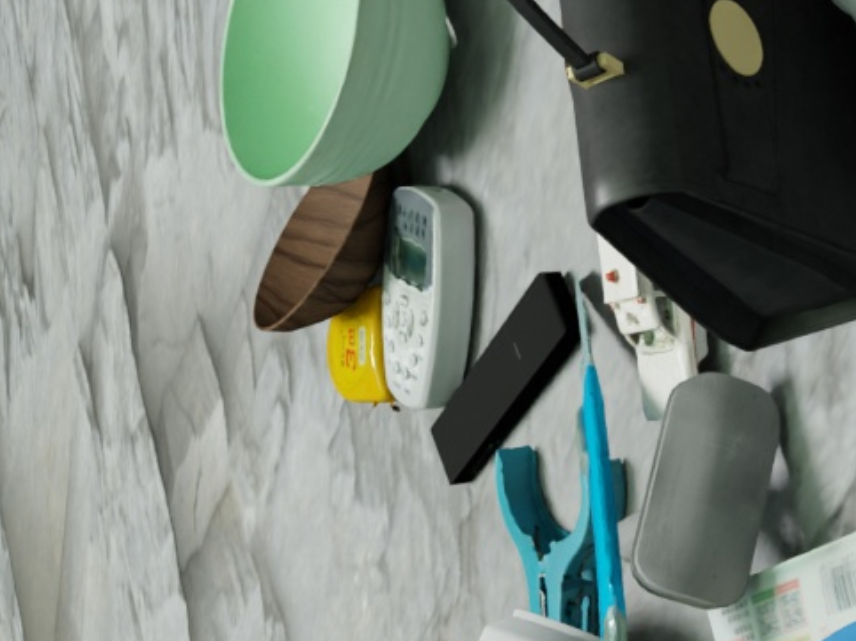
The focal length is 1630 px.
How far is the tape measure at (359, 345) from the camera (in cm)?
89.4
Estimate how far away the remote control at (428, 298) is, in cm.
83.6
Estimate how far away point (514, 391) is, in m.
0.792
